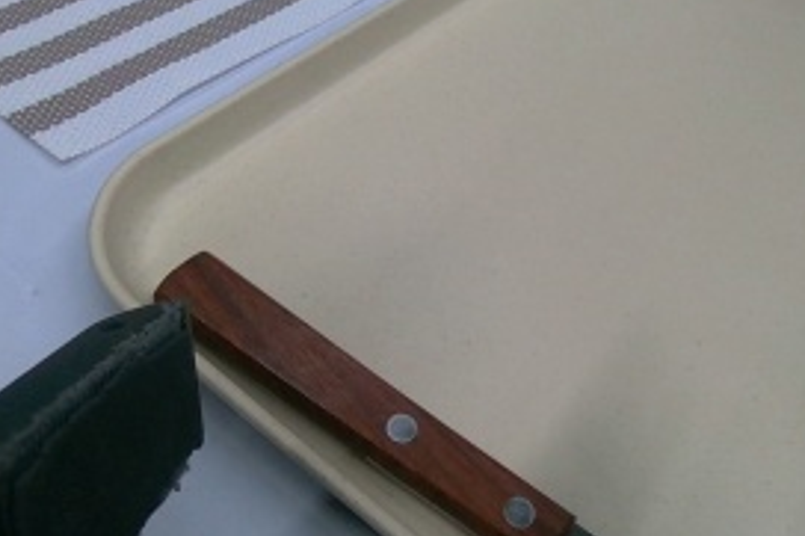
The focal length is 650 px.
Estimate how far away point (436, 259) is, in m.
0.17
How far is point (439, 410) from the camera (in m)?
0.14
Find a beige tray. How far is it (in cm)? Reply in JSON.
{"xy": [685, 140], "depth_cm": 20.7}
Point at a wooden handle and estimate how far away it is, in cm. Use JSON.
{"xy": [247, 327], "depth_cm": 13.5}
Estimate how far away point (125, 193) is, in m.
0.15
